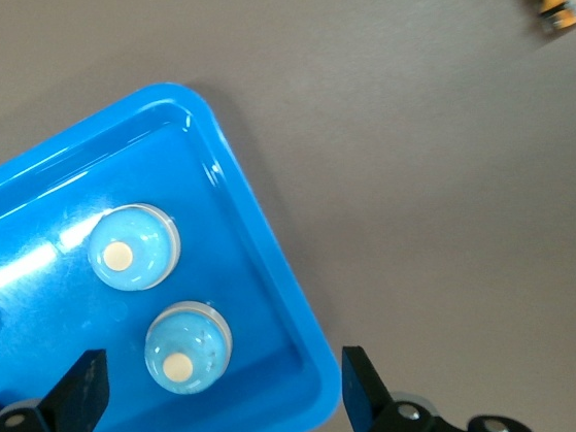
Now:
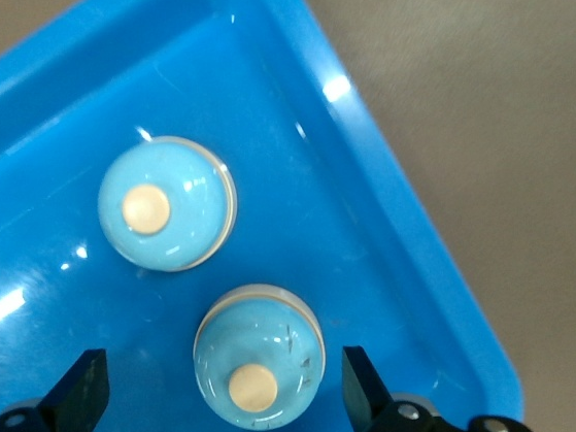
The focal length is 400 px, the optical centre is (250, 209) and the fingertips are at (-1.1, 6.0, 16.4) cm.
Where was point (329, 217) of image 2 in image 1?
[238, 258]
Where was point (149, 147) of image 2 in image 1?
[120, 216]
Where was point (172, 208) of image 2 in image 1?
[134, 255]
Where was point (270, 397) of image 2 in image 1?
[187, 374]
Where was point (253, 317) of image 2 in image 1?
[183, 324]
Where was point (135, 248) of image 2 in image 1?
[111, 278]
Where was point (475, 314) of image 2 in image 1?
[316, 331]
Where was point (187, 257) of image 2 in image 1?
[145, 282]
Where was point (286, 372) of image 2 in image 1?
[199, 359]
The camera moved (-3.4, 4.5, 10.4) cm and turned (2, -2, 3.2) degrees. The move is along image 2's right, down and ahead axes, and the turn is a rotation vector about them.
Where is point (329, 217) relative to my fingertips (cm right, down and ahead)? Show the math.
In image 1: (238, 258)
Lens distortion: small
Corrected for the turn = (238, 258) rotated by (-2, 2, -3.2) degrees = (255, 272)
Disparity in x = 255 − 329 = -74 px
Pixels from centre = 255 − 250 = 5 px
Depth = (focal length × move right − pixels from centre × move ahead) ÷ disparity = (400 × (-3.4) − 5 × 10.4) ÷ (-74) = (-1360 − 52) ÷ (-74) = -1412 ÷ (-74) = 19.1 cm
Right of the camera = (x − centre x) × depth ÷ focal length = (329 − 250) × 19.1 ÷ 400 = 3.8 cm
Down from the camera = (y − centre y) × depth ÷ focal length = (217 − 209) × 19.1 ÷ 400 = 0.4 cm
From the fingertips = (right, down, depth) − fingertips = (3.8, 0.4, 19.1) − (-1.1, 6.0, 16.4) = (4.9, -5.6, 2.7) cm
Between the fingers? no
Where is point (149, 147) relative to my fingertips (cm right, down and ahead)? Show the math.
In image 1: (120, 216)
Lens distortion: small
Corrected for the turn = (120, 216) rotated by (-2, 2, -3.2) degrees = (136, 237)
Disparity in y = 237 − 147 = 90 px
Pixels from centre = 237 − 209 = 28 px
Depth = (focal length × move down − pixels from centre × move ahead) ÷ disparity = (400 × 4.5 − 28 × 10.4) ÷ 90 = (1800 − 291.2) ÷ 90 = 1508.8 ÷ 90 = 16.8 cm
Right of the camera = (x − centre x) × depth ÷ focal length = (149 − 250) × 16.8 ÷ 400 = -4.2 cm
Down from the camera = (y − centre y) × depth ÷ focal length = (147 − 209) × 16.8 ÷ 400 = -2.6 cm
From the fingertips = (right, down, depth) − fingertips = (-4.2, -2.6, 16.8) − (-1.1, 6.0, 16.4) = (-3.1, -8.6, 0.4) cm
Between the fingers? no
